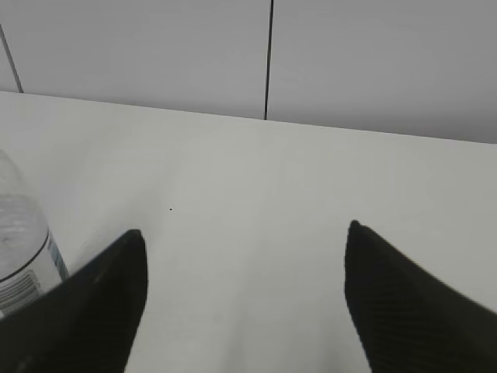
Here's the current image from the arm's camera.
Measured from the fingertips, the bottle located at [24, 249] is 150 mm away.
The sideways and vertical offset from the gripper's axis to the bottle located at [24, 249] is 119 mm left and 51 mm down.
